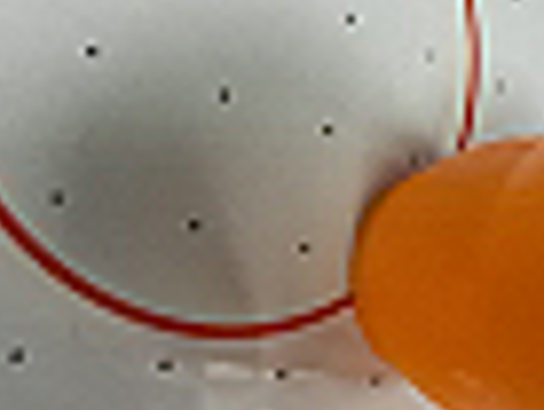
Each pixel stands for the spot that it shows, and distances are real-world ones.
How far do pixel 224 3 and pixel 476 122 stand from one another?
7.3 cm

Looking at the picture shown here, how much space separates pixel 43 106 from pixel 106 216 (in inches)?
0.83

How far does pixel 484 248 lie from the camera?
0.379 feet

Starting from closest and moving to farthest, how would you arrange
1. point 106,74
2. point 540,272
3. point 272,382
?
point 540,272 → point 106,74 → point 272,382

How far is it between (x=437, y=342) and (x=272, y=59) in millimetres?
63

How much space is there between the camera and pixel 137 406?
0.133 meters

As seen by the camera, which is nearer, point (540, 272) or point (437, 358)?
point (540, 272)

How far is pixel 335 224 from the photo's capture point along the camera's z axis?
0.502 ft

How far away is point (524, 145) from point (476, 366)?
42 millimetres

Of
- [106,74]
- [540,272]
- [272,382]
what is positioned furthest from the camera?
[272,382]

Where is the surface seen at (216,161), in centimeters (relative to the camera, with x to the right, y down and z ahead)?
(-1.0, -0.8, 13.7)

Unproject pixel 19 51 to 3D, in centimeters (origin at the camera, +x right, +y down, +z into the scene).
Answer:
(-4.0, -2.5, 11.9)

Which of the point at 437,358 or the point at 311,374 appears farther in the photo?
the point at 311,374

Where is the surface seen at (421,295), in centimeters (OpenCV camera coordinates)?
(2.8, 1.7, 13.0)

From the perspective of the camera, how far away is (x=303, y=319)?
150 mm

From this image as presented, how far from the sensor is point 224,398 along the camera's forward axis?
14.1 centimetres

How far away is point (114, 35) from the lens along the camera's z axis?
0.126m

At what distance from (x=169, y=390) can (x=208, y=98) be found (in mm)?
54

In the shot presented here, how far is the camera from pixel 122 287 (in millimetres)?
130

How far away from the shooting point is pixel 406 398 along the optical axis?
6.54 inches

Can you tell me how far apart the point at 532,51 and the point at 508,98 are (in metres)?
0.017

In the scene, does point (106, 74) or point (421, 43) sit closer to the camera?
point (106, 74)

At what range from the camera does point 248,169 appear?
141mm
